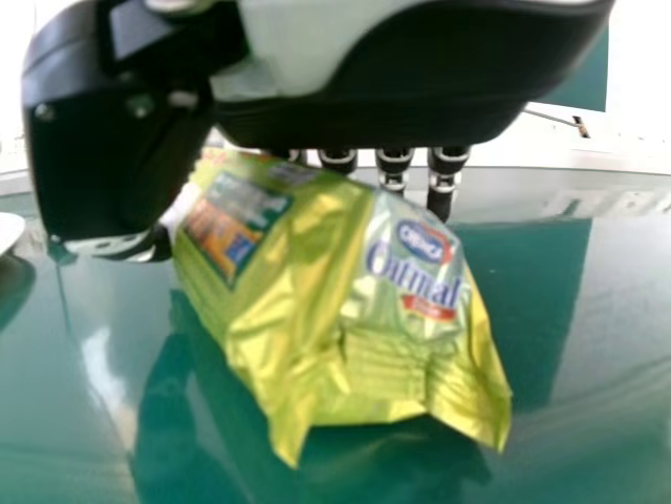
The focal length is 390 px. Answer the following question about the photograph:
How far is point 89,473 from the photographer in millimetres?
100

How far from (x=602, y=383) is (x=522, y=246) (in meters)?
0.15

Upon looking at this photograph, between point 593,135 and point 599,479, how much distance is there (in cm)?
62.1

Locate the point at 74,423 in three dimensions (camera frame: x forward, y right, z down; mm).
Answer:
(116, -105, 63)

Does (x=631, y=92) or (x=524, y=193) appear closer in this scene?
(x=524, y=193)

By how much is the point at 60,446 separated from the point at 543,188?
1.674 feet

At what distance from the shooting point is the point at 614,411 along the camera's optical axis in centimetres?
14.2

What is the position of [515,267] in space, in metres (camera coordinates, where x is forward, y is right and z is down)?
(0.262, 0.109, 0.010)

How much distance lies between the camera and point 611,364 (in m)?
0.17

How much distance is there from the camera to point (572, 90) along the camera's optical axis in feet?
1.98

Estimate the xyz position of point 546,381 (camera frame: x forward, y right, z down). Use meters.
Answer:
(0.160, 0.084, 0.057)

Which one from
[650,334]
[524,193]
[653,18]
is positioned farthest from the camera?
[653,18]

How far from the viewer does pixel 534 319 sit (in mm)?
204

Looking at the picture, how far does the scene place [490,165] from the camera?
52.1cm

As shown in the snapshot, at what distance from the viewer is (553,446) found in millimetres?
127

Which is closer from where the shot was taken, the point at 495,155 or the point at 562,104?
the point at 495,155

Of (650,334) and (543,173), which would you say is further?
(543,173)

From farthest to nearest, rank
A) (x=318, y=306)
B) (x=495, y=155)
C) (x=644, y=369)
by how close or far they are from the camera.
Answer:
(x=495, y=155) → (x=644, y=369) → (x=318, y=306)

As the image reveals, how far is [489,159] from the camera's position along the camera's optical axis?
0.52m

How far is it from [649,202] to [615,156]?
0.550 feet

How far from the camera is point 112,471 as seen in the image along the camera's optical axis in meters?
0.10

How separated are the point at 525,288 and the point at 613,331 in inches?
2.38

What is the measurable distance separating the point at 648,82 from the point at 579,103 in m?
0.22
